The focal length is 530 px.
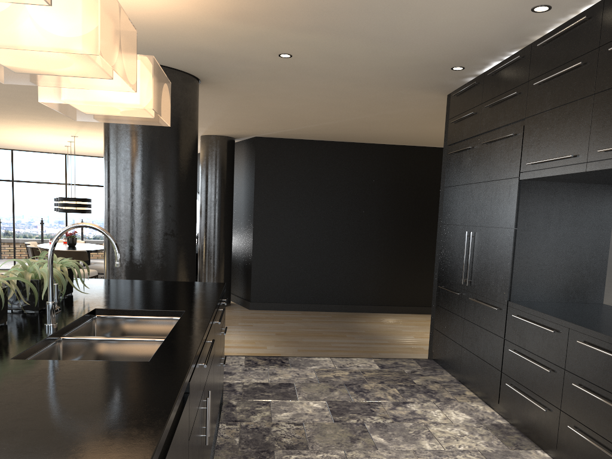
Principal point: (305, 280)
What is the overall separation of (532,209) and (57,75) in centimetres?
291

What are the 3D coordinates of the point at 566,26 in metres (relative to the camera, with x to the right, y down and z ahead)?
(1.49, -1.46, 3.03)

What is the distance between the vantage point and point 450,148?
4.82 m

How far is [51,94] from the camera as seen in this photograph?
2561mm

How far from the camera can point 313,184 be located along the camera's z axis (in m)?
8.37

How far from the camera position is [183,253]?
477cm

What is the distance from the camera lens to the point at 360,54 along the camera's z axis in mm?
3859

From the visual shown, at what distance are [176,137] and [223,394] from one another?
225 centimetres

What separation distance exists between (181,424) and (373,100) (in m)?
4.59

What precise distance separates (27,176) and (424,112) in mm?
9936

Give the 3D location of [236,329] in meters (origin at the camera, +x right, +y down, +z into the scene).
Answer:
(-0.92, 0.66, 7.04)

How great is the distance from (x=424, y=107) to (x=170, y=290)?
3660 millimetres

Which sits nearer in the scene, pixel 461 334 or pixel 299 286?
pixel 461 334

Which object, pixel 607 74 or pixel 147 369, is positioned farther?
pixel 607 74

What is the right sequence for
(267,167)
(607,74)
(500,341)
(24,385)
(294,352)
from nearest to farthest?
(24,385), (607,74), (500,341), (294,352), (267,167)

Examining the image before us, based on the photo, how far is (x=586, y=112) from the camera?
2.82 m

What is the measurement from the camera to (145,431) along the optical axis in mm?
1157

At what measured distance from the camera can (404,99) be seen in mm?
5236

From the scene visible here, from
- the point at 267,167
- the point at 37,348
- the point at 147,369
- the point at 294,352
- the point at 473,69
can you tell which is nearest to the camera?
the point at 147,369

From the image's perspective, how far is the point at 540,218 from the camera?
3.56 m

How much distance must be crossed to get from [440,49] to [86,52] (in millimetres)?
2689

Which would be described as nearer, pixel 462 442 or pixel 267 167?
pixel 462 442

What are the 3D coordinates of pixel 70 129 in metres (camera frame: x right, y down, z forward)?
(-3.75, -2.39, 8.40)
